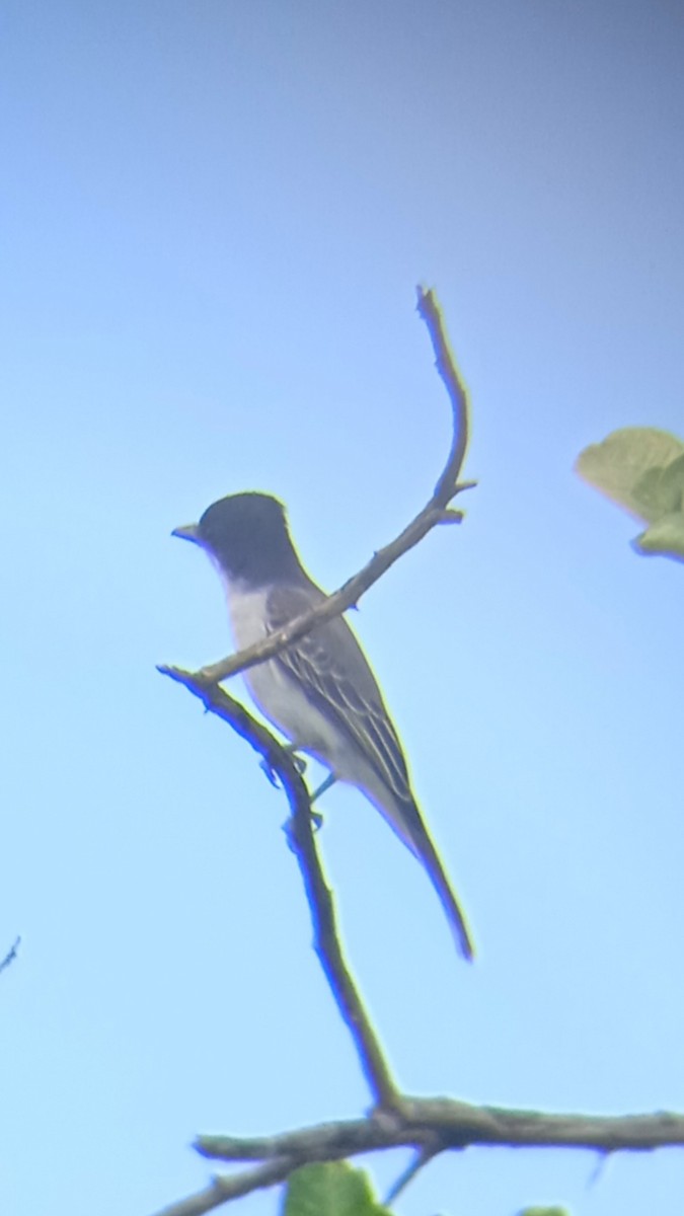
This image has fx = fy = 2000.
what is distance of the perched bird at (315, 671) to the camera The depth is 81.0 cm.
